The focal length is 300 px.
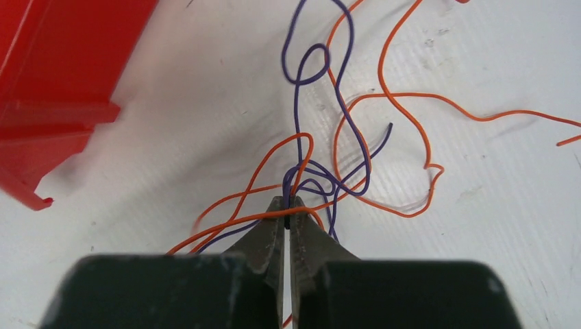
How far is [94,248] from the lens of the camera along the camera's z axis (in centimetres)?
18.4

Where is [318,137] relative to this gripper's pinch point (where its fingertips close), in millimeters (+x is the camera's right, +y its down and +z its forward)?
(20, -34, 24)

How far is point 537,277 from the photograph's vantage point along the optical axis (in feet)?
0.627

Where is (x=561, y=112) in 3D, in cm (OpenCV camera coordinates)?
(16.6, -3.1, 17.3)

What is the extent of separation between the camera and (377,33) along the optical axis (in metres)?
0.164

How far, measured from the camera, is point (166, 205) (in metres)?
0.180

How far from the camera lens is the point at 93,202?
179 millimetres

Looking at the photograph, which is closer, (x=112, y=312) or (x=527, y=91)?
(x=112, y=312)

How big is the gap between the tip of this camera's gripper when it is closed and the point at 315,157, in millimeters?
38

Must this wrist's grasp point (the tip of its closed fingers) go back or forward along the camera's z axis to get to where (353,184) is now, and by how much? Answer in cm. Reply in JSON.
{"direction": "forward", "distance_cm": 2.8}

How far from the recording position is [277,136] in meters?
0.173

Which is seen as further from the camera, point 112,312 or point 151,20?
point 151,20

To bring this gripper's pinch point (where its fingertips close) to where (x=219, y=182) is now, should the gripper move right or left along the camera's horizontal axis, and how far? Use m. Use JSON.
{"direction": "left", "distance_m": 0.040}

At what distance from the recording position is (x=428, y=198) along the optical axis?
0.180 meters

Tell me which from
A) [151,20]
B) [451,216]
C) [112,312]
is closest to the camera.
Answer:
[112,312]

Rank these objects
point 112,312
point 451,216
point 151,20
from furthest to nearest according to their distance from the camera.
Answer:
point 451,216 > point 151,20 > point 112,312

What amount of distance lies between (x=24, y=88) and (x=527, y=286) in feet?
0.951

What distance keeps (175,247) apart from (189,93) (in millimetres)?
95

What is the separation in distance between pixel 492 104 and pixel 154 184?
0.208 meters

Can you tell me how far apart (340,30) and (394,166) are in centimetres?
8.5

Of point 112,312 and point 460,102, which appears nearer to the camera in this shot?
point 112,312

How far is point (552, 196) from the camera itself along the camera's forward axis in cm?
18.1

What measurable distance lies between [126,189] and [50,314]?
6.58 inches

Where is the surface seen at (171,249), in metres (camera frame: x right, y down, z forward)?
(-0.072, 0.054, 0.183)

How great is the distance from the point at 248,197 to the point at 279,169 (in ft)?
0.083

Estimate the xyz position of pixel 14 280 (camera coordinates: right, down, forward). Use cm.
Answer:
(-17.5, 7.5, 18.7)

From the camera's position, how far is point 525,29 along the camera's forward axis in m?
0.165
